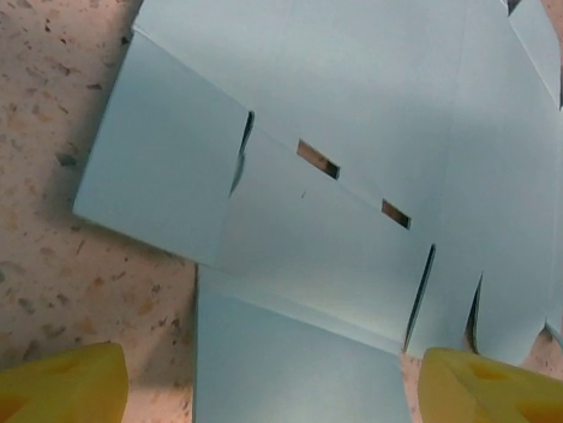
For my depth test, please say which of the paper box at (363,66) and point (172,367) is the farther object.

the paper box at (363,66)

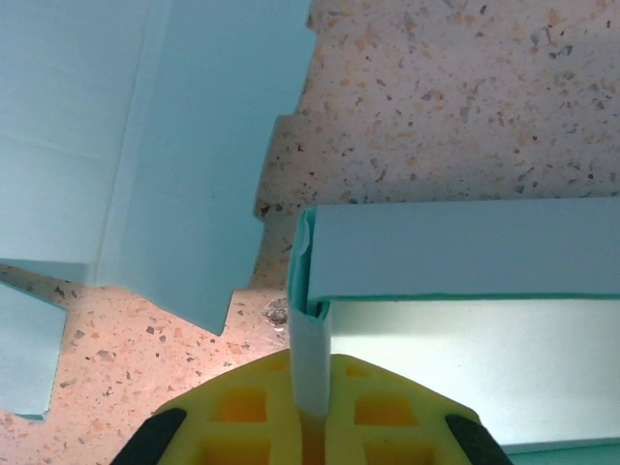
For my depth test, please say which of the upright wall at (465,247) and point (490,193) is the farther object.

point (490,193)

